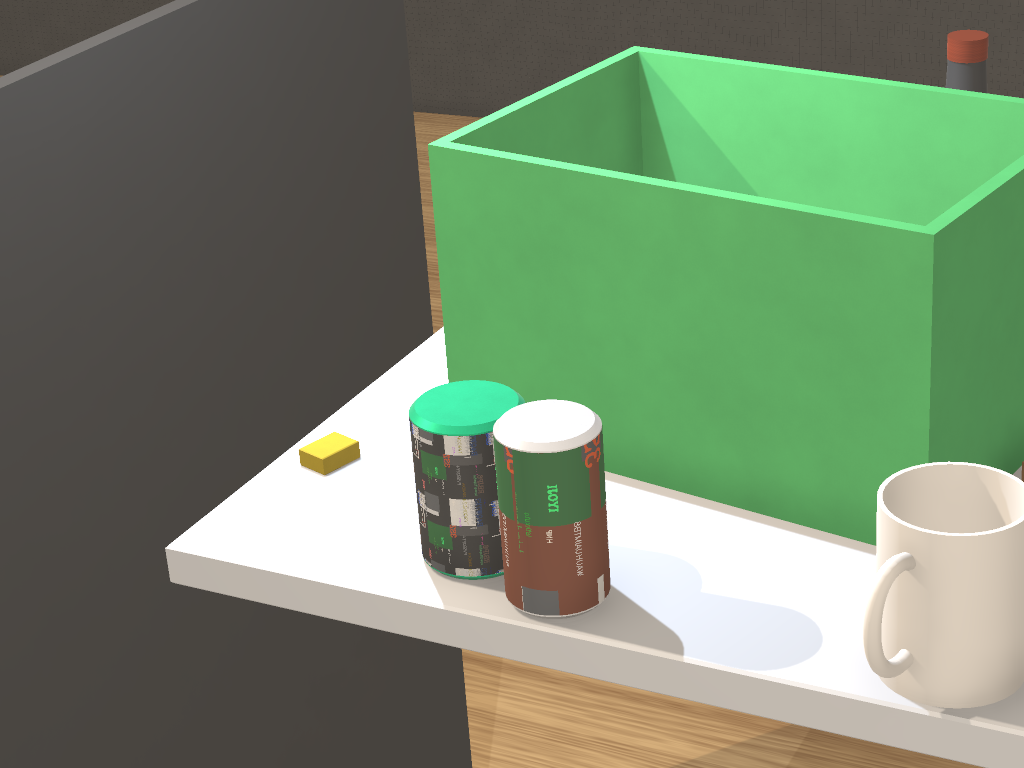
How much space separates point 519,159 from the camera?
136.7 cm

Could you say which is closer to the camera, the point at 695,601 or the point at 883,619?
the point at 883,619

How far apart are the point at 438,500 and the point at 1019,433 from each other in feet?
1.32

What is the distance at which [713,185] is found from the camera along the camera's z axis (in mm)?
1587

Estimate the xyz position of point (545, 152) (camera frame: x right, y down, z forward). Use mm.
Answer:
(25, -171, 1507)

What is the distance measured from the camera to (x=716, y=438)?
135.5 centimetres

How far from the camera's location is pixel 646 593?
1.28m

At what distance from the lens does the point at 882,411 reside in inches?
49.87

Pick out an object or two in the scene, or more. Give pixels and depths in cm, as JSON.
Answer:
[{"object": "block", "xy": [329, 453], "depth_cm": 144.9}]

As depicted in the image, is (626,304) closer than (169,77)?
Yes

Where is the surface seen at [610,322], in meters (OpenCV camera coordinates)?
(0.066, -0.041, 1.372)

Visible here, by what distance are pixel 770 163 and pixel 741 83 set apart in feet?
0.21

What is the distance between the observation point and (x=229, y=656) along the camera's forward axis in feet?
6.35

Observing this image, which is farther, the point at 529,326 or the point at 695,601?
the point at 529,326

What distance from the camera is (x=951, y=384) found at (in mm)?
1265

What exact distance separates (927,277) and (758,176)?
365 mm

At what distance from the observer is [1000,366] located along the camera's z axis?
1325 millimetres

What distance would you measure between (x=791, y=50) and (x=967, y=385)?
3.48 metres
